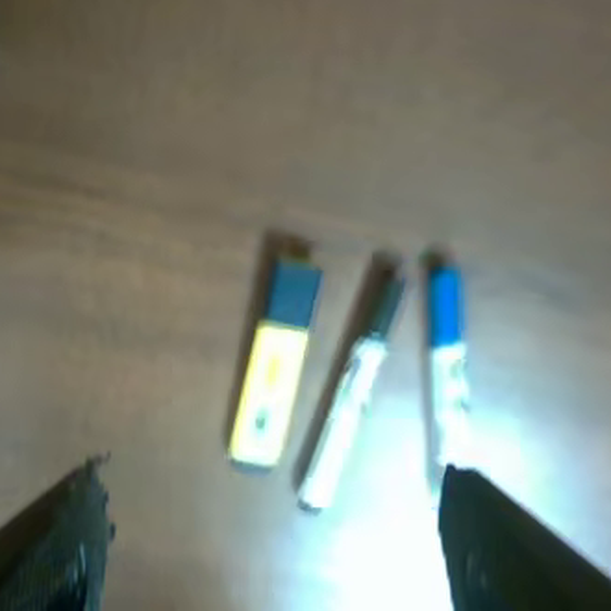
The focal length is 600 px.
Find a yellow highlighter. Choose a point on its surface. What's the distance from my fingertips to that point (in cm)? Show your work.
Where the fingertips would meet: at (276, 496), depth ≈ 9.5 cm
Yellow highlighter: at (280, 334), depth ≈ 29.6 cm
Ahead = object depth - fingertip depth = 29.6 - 9.5 = 20.1 cm
Right of the fingertips ≈ 0.1 cm
Down from the fingertips ≈ -0.6 cm
Distance = √(ahead² + right² + down²) = √(20.1² + 0.1² + (-0.6)²) = 20.1 cm
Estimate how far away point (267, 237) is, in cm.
30.0
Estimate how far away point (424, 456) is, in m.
0.333
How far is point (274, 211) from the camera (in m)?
0.297
